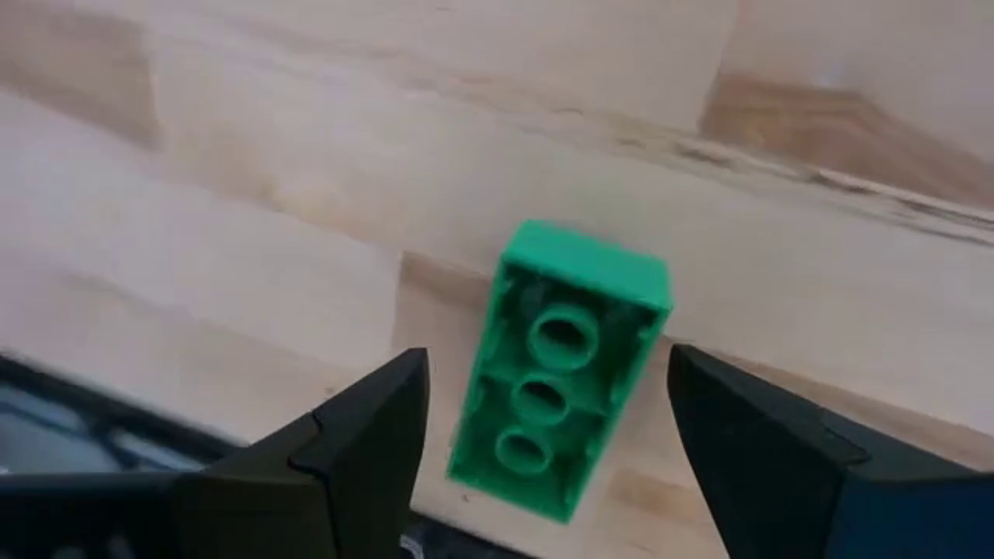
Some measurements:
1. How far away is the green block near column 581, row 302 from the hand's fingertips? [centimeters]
1.9 centimeters
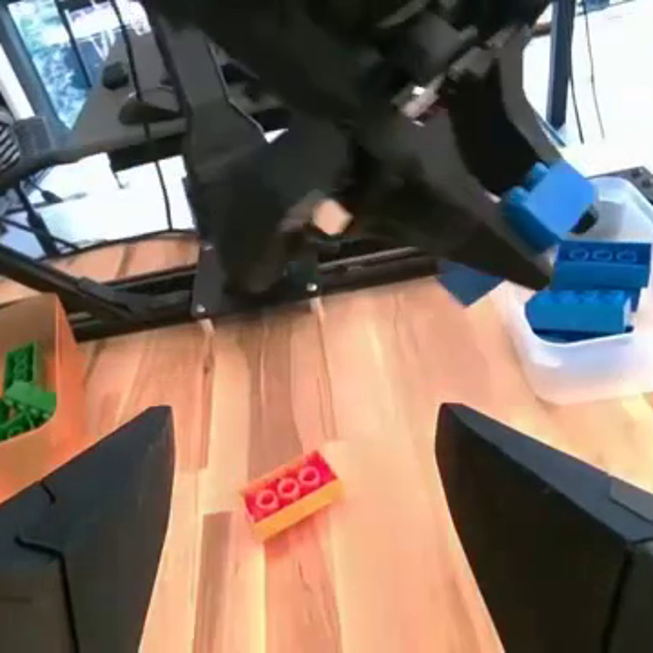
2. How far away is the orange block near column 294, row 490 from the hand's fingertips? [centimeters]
29.2 centimeters
